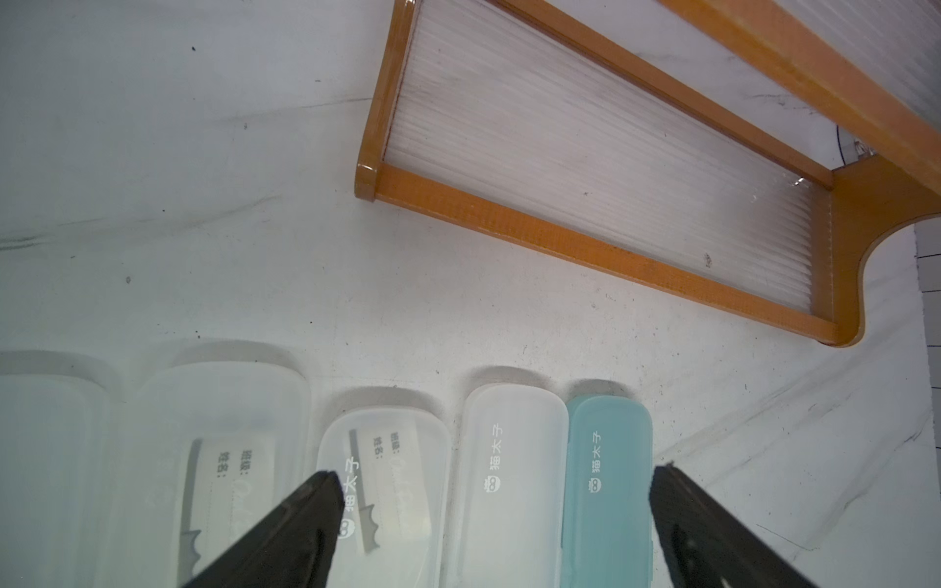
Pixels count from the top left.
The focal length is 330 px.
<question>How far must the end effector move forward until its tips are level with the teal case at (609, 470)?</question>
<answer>9.8 cm</answer>
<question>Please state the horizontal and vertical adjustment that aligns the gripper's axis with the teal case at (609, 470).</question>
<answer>Right: 9.1 cm, down: 12.7 cm</answer>
